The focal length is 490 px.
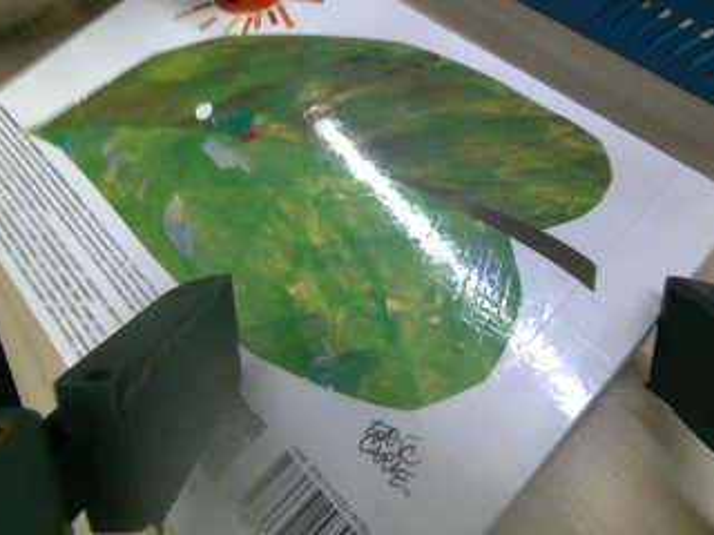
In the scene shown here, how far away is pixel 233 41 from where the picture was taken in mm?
162

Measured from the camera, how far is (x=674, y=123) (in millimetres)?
128

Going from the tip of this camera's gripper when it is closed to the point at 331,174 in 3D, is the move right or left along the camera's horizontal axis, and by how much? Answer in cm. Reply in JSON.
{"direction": "left", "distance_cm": 2.5}

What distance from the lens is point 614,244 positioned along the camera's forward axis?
0.092 metres

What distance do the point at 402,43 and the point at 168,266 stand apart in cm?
8.9

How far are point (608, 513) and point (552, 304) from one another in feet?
0.141

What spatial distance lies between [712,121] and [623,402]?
0.086 meters

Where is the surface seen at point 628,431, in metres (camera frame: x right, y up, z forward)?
(0.056, -0.034, 0.096)

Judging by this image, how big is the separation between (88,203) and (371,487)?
0.117m

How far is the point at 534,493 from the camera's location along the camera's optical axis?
9.5 cm

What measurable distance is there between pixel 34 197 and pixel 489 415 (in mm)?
154

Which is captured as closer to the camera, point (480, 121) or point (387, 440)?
point (387, 440)

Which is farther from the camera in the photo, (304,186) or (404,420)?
(304,186)

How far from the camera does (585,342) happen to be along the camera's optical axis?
0.278 ft

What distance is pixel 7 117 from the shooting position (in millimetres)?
184

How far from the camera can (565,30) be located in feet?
0.506

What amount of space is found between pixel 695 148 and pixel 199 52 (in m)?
0.153

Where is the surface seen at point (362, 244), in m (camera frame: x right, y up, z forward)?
(0.001, 0.005, 0.105)

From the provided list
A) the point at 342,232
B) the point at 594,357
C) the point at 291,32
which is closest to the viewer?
the point at 594,357

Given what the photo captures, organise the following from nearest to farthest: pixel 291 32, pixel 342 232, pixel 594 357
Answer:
pixel 594 357 → pixel 342 232 → pixel 291 32

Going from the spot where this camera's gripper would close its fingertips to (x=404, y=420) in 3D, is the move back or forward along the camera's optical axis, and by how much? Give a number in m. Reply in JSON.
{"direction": "back", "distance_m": 0.025}

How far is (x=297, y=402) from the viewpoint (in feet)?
0.301

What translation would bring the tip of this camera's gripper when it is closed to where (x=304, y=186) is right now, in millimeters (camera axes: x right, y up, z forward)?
(-31, 26, 5)

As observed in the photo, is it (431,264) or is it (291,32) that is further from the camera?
(291,32)

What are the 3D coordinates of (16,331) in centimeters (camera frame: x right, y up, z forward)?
(-9.5, -1.8, 14.4)

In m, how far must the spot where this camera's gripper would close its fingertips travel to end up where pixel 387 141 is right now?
0.040

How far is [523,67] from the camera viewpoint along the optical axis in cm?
15.0
